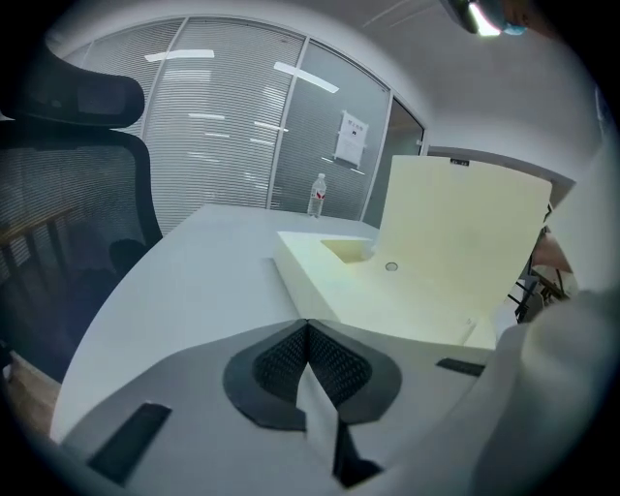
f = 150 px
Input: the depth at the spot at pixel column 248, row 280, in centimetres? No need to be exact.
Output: 20 cm
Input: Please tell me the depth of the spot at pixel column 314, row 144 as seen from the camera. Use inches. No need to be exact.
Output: 43 in
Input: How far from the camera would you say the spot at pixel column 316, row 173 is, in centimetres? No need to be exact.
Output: 122 cm
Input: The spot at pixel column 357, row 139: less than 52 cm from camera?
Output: Nope
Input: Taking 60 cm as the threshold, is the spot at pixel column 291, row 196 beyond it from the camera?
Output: Yep
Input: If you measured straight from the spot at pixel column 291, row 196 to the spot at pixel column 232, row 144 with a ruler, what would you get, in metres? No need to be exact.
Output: 0.62 m
